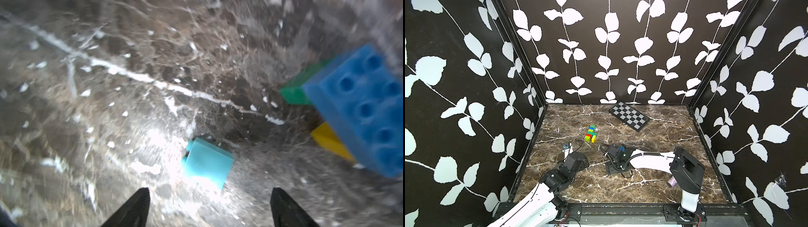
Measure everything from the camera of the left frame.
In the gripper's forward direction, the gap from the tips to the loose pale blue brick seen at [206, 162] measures 3.5 cm.
